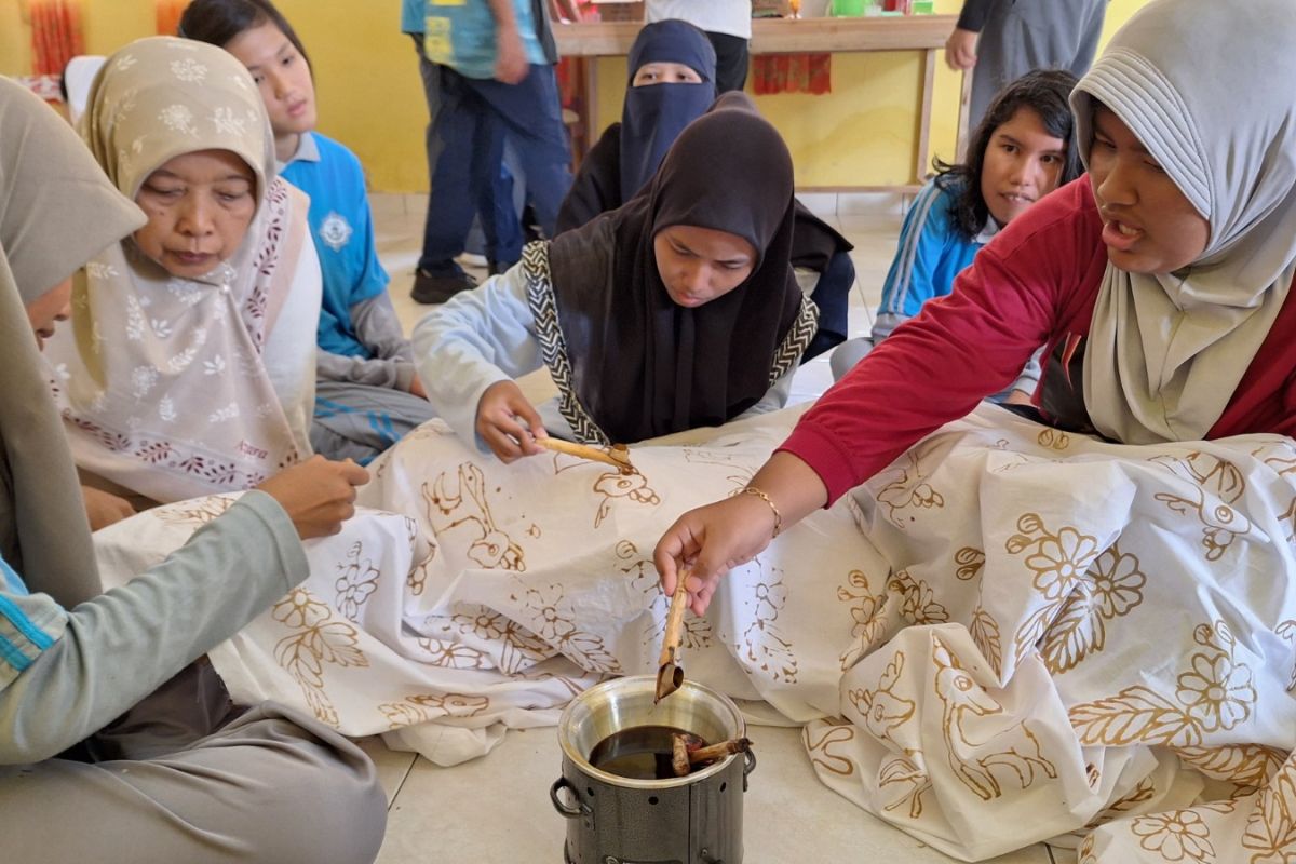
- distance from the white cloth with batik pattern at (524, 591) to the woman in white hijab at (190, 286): 0.73 m.
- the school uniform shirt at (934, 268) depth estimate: 3.31 m.
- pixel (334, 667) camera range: 2.30 m.
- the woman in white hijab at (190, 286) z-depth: 2.58 m.
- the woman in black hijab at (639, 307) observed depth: 2.67 m.
